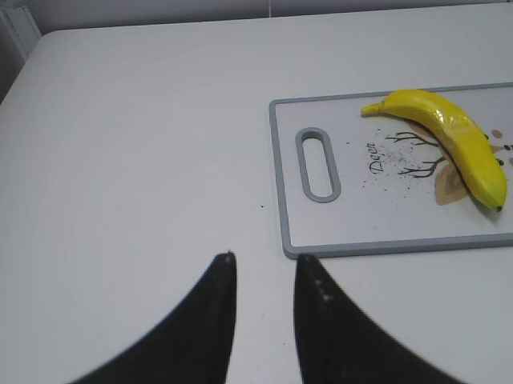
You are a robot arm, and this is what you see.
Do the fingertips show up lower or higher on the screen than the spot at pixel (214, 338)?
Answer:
higher
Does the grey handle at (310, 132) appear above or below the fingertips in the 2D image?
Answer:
above
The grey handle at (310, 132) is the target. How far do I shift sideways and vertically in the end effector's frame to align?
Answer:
right: 5.7 cm, down: 3.7 cm
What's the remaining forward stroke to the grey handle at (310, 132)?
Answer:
about 35.5 cm
